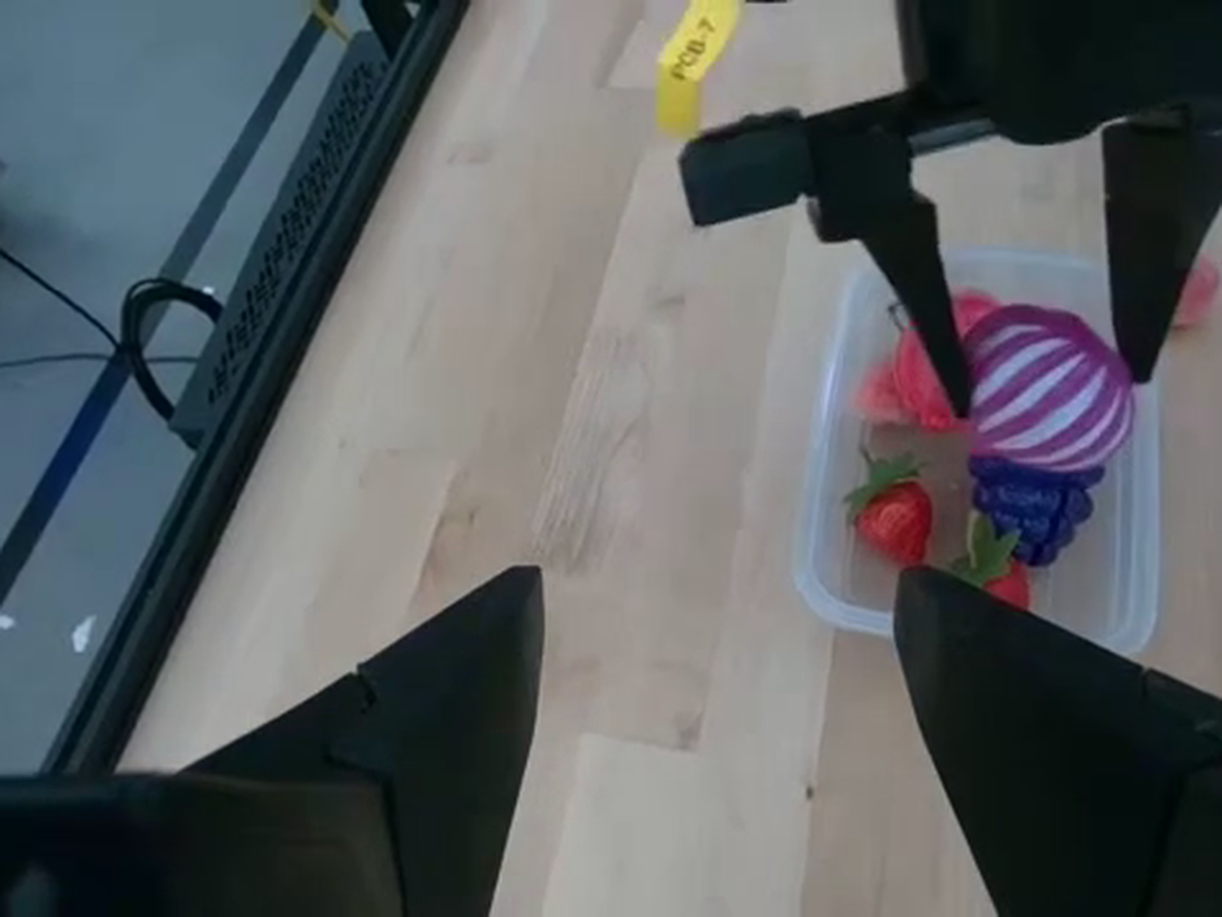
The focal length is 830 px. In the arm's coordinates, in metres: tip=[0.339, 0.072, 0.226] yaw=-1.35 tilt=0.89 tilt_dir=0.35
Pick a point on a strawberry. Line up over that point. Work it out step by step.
Strawberry: at (894, 518)
Where the gripper would land: (783, 829)
Gap right in the picture: about 0.054 m
Gap up in the picture: about 0.109 m
Picture right, in the arm's axes = (cos(yaw), sin(yaw)) = (cos(-1.35), sin(-1.35)) = (0.219, -0.976)
Picture up, in the arm's axes = (-sin(yaw), cos(yaw)) = (0.976, 0.219)
Move = gap right * picture right + gap up * picture up = 0.054 * (0.219, -0.976) + 0.109 * (0.976, 0.219) = (0.118, -0.029) m
Target = tip + move = (0.339, 0.072) + (0.118, -0.029) = (0.457, 0.043) m
Distance to move = sqrt(0.118^2 + (-0.029)^2) = 0.122 m
Lined up before the move (within 0.02 m)? 0.122 >= 0.02, so no
